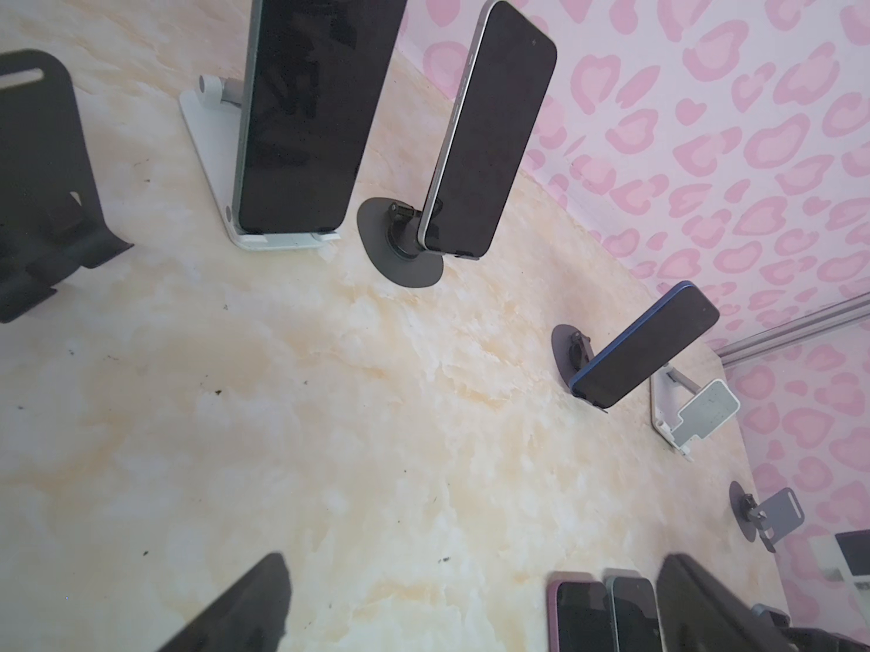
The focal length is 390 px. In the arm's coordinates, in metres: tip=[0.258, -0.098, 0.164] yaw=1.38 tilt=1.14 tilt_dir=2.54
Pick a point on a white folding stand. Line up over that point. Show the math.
White folding stand: at (205, 153)
Where the gripper would land: (263, 590)
Gap right in the picture ≈ -0.092 m
Gap up in the picture ≈ 0.226 m
Picture right, in the arm's axes = (cos(yaw), sin(yaw)) = (cos(1.38), sin(1.38)) = (0.190, 0.982)
Picture up, in the arm's axes = (-sin(yaw), cos(yaw)) = (-0.982, 0.190)
Move = gap right * picture right + gap up * picture up = -0.092 * (0.190, 0.982) + 0.226 * (-0.982, 0.190) = (-0.239, -0.047) m
Goal = tip + move = (0.258, -0.098) + (-0.239, -0.047) = (0.019, -0.145) m
Length of the move = sqrt((-0.239)^2 + (-0.047)^2) = 0.244 m
Already lined up (within 0.02 m)? 0.244 >= 0.02, so no
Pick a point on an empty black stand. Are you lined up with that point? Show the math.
Empty black stand: at (4, 182)
Where the gripper would land: (263, 590)
Gap right in the picture ≈ -0.134 m
Gap up in the picture ≈ 0.119 m
Picture right, in the arm's axes = (cos(yaw), sin(yaw)) = (cos(1.38), sin(1.38)) = (0.190, 0.982)
Picture up, in the arm's axes = (-sin(yaw), cos(yaw)) = (-0.982, 0.190)
Move = gap right * picture right + gap up * picture up = -0.134 * (0.190, 0.982) + 0.119 * (-0.982, 0.190) = (-0.142, -0.109) m
Goal = tip + move = (0.258, -0.098) + (-0.142, -0.109) = (0.116, -0.207) m
Length of the move = sqrt((-0.142)^2 + (-0.109)^2) = 0.179 m
Lined up (within 0.02 m)? 0.179 >= 0.02, so no
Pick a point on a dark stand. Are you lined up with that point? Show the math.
Dark stand: at (571, 350)
Where the gripper would land: (263, 590)
Gap right in the picture ≈ 0.278 m
Gap up in the picture ≈ 0.225 m
Picture right, in the arm's axes = (cos(yaw), sin(yaw)) = (cos(1.38), sin(1.38)) = (0.190, 0.982)
Picture up, in the arm's axes = (-sin(yaw), cos(yaw)) = (-0.982, 0.190)
Move = gap right * picture right + gap up * picture up = 0.278 * (0.190, 0.982) + 0.225 * (-0.982, 0.190) = (-0.168, 0.316) m
Goal = tip + move = (0.258, -0.098) + (-0.168, 0.316) = (0.090, 0.218) m
Length of the move = sqrt((-0.168)^2 + 0.316^2) = 0.358 m
Lined up (within 0.02 m)? 0.358 >= 0.02, so no
